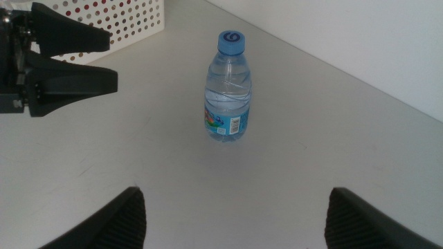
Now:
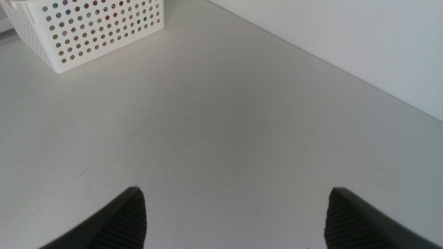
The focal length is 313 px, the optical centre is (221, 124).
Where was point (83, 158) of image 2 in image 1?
[83, 159]
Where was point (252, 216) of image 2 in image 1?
[252, 216]
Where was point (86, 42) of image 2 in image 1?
hidden
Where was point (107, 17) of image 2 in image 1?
[107, 18]
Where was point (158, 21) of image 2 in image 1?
[158, 22]
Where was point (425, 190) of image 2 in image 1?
[425, 190]
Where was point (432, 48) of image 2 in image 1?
[431, 48]
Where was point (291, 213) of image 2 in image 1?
[291, 213]
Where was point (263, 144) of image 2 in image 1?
[263, 145]
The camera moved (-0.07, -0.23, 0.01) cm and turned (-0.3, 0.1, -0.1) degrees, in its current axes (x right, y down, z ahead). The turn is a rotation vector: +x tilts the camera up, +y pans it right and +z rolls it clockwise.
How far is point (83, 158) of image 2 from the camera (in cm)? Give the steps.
In image 1: (83, 159)
Lens distortion: small
Corrected for the turn = (83, 159) rotated by (0.3, -0.1, 0.1) degrees = (82, 157)
Disparity in x = 82 - 83 = -1 px, too small to triangulate
Estimated depth: about 44.7 cm
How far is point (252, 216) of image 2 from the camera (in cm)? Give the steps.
In image 1: (252, 216)
Lens distortion: small
Corrected for the turn = (252, 216) rotated by (0.3, -0.1, 0.1) degrees = (251, 214)
Disparity in y = 214 - 216 = -2 px, too small to triangulate
Estimated depth: about 40.1 cm
